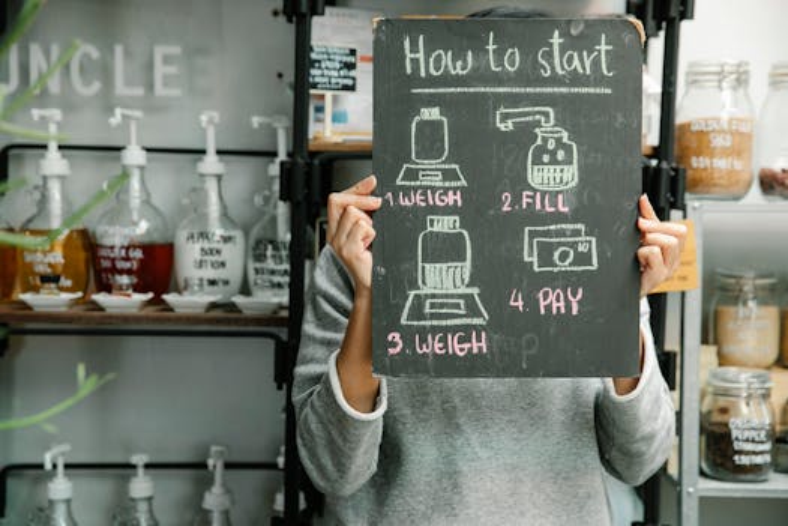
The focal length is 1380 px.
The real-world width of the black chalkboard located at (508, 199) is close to 0.3 metres.
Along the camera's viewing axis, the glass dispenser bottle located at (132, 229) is 2.3 metres out.
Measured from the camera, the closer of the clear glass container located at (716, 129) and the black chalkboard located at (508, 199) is the black chalkboard.
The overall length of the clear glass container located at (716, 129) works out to 0.2 metres.
